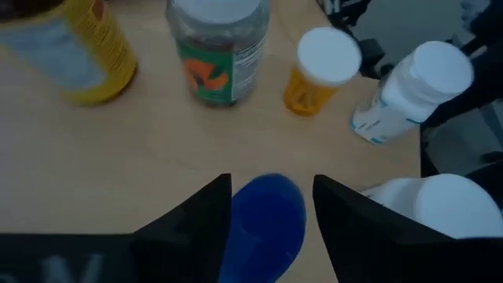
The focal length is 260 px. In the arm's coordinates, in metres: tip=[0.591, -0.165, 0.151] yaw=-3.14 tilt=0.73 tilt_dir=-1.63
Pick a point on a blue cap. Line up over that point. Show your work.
Blue cap: at (270, 196)
Going straight down, the gripper lands at: (273, 193)
Error right in the image ~ -0.001 m
Error up in the image ~ -0.001 m
Image right, in the arm's axes = (cos(yaw), sin(yaw)) = (cos(-3.14), sin(-3.14)) = (-1.000, -0.002)
Image up, in the arm's axes = (-sin(yaw), cos(yaw)) = (0.002, -1.000)
Move = error right * image right + error up * image up = -0.001 * (-1.000, -0.002) + (-0.001) * (0.002, -1.000) = (0.001, 0.001) m
New position = tip + move = (0.591, -0.165) + (0.001, 0.001) = (0.592, -0.164) m
Distance to move = sqrt(0.001**2 + 0.001**2) = 0.001 m
Lined up before moving (within 0.02 m)? 0.001 < 0.02, so yes
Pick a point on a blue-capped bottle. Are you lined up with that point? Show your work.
Blue-capped bottle: at (267, 224)
Going straight down, the gripper lands at: (273, 193)
Error right in the image ~ -0.003 m
Error up in the image ~ -0.014 m
Image right, in the arm's axes = (cos(yaw), sin(yaw)) = (cos(-3.14), sin(-3.14)) = (-1.000, -0.002)
Image up, in the arm's axes = (-sin(yaw), cos(yaw)) = (0.002, -1.000)
Move = error right * image right + error up * image up = -0.003 * (-1.000, -0.002) + (-0.014) * (0.002, -1.000) = (0.003, 0.014) m
New position = tip + move = (0.591, -0.165) + (0.003, 0.014) = (0.594, -0.151) m
Distance to move = sqrt(0.003**2 + 0.014**2) = 0.014 m
Lined up (within 0.02 m)? 0.014 < 0.02, so yes
